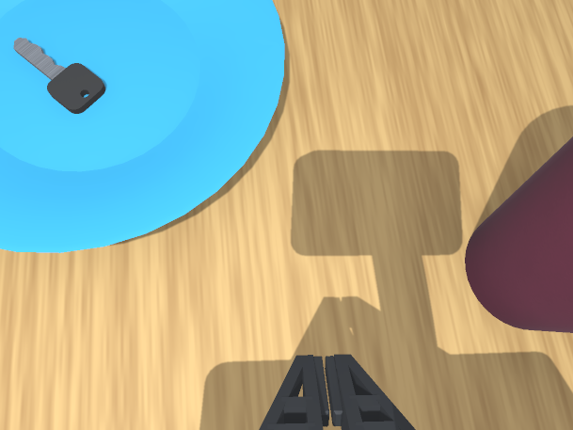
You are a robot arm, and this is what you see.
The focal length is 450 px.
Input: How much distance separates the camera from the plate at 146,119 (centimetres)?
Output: I'd say 20.6 centimetres.
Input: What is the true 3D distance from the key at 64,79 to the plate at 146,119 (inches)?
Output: It comes to 1.6 inches.
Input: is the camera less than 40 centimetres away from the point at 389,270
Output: yep
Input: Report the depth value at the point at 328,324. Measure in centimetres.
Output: That's 18.6 centimetres.
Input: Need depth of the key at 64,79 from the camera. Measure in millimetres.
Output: Approximately 206 millimetres.
